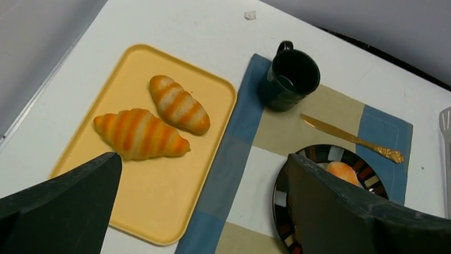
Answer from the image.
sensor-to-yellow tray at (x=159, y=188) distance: 49 cm
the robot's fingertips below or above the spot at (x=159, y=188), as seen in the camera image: above
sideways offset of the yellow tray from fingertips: left: 8 cm
